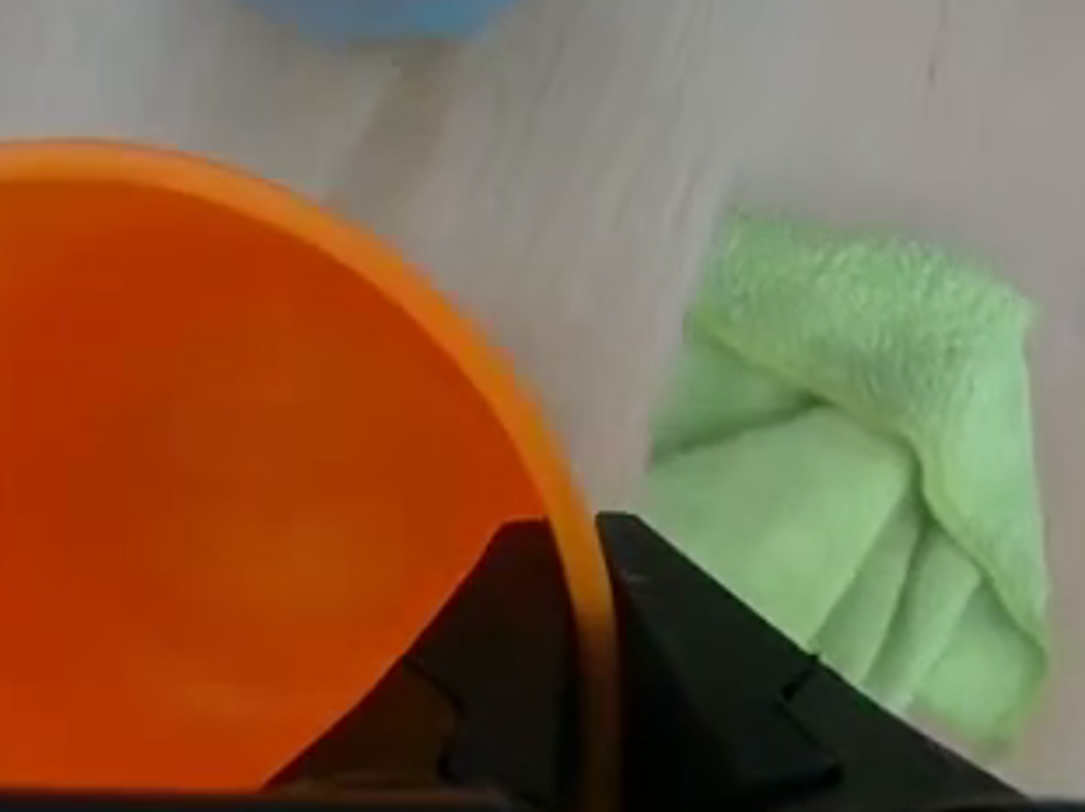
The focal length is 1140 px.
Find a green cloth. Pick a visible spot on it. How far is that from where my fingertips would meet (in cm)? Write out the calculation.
Where the fingertips would meet: at (574, 570), depth ~ 11.0 cm
Green cloth: at (845, 495), depth ~ 29.8 cm
Forward = object depth - fingertip depth = 29.8 - 11.0 = 18.8 cm
Right of the fingertips ~ 8.9 cm
Down from the fingertips ~ 1.3 cm
Straight-line distance = sqrt(forward**2 + right**2 + down**2) = sqrt(18.8**2 + 8.9**2 + 1.3**2) = 20.8 cm
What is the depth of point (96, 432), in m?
0.14
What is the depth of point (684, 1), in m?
0.33
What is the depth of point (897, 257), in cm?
30.7
